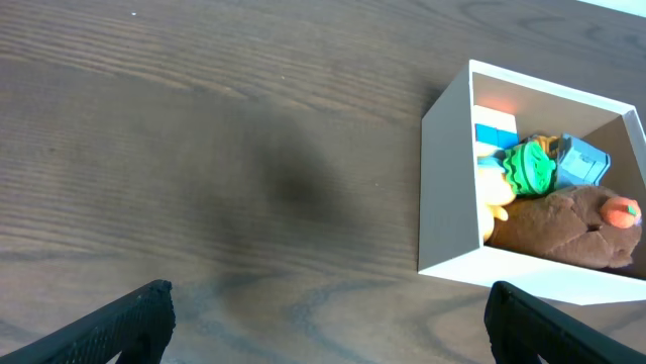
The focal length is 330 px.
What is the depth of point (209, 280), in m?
0.279
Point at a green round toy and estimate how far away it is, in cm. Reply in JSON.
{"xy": [530, 167], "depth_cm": 30.5}
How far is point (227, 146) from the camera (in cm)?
33.3
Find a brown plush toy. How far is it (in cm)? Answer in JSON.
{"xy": [555, 229], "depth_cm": 26.5}
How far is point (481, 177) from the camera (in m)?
0.322
